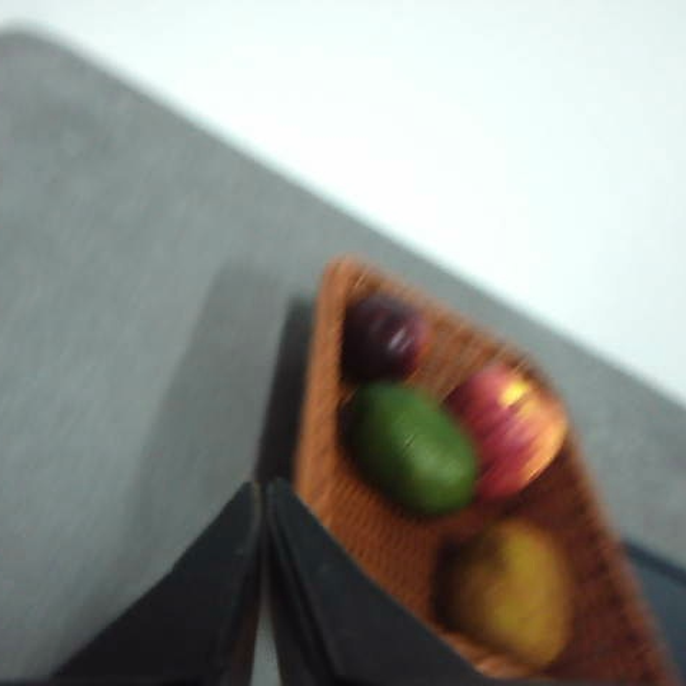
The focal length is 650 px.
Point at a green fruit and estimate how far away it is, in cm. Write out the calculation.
Location: (412, 449)
Opposite edges: (355, 393), (465, 503)
Size in pixels = √((465 - 355)² + (503 - 393)²) = 156 px
Real size ≈ 8.3 cm
Depth = focal length × real size / size in pixels = 650 × 8.3 / 156 = 34.6 cm
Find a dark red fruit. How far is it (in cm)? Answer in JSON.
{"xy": [386, 335], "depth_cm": 41.3}
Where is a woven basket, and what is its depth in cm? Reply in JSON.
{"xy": [615, 646], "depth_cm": 30.8}
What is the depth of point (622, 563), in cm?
33.7
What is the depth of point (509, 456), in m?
0.38
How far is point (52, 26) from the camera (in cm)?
66.8
